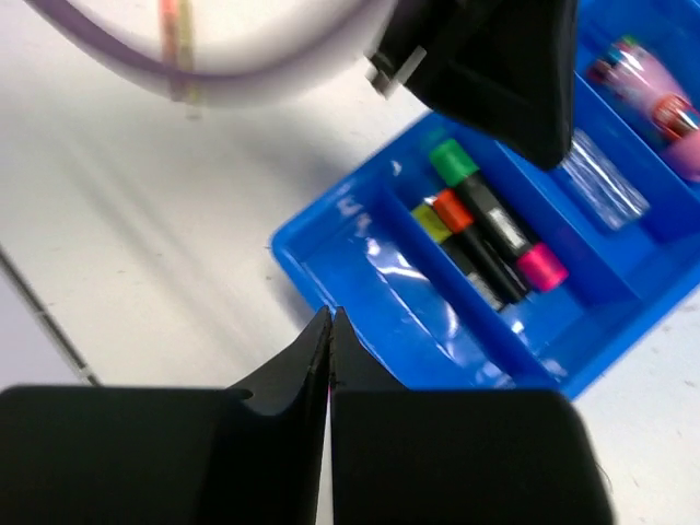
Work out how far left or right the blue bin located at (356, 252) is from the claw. 1.0 cm to the right
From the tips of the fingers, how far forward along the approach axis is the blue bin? approx. 15.4 cm
